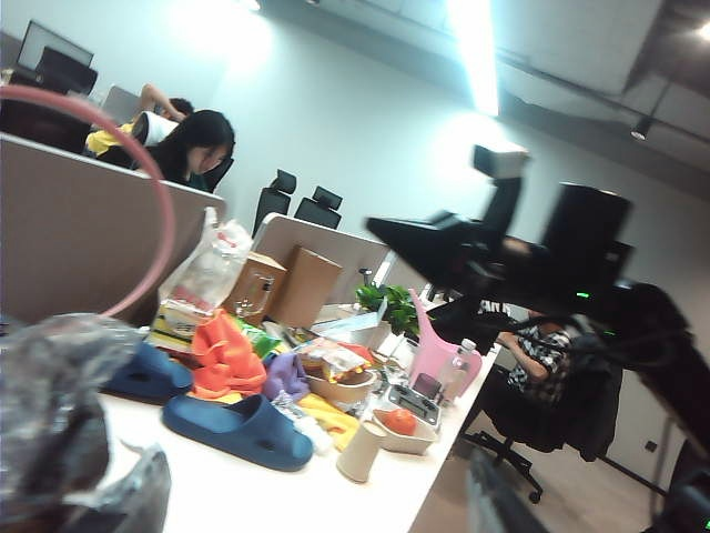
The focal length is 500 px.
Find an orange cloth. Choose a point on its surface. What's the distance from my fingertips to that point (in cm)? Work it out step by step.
Where the fingertips would meet: pixel (315, 469), depth ≈ 9.5 cm
Orange cloth: pixel (233, 369), depth ≈ 103.3 cm
Forward = object depth − fingertip depth = 103.3 − 9.5 = 93.8 cm
Right of the fingertips ≈ -25.9 cm
Down from the fingertips ≈ 17.0 cm
Distance = √(forward² + right² + down²) = √(93.8² + (-25.9)² + 17.0²) = 98.8 cm
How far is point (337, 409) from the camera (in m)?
1.149
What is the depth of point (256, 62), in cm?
546.4
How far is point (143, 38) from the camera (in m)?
5.004
